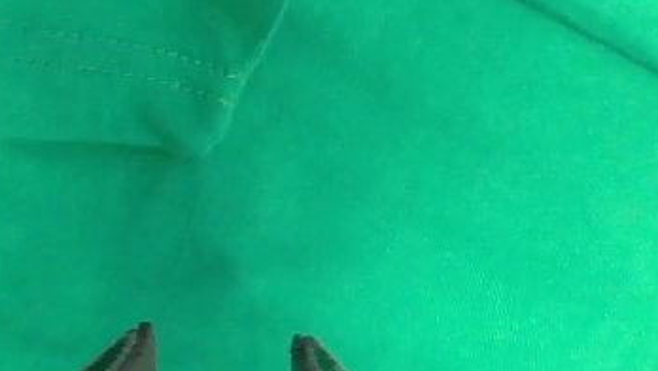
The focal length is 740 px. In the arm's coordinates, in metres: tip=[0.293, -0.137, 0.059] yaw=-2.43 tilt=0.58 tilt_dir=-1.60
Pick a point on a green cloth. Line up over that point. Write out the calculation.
Green cloth: pixel (466, 93)
Going straight down, the gripper lands at: (156, 257)
Error right in the image: about 0.085 m
Error up in the image: about 0.035 m
Image right, in the arm's axes = (cos(yaw), sin(yaw)) = (cos(-2.43), sin(-2.43)) = (-0.757, -0.653)
Image up, in the arm's axes = (-sin(yaw), cos(yaw)) = (0.653, -0.757)
Move = error right * image right + error up * image up = 0.085 * (-0.757, -0.653) + 0.035 * (0.653, -0.757) = (-0.041, -0.082) m
Target = tip + move = (0.293, -0.137) + (-0.041, -0.082) = (0.252, -0.219) m
Distance to move = sqrt((-0.041)^2 + (-0.082)^2) = 0.092 m
Lined up before moving (within 0.02 m)? 0.092 >= 0.02, so no
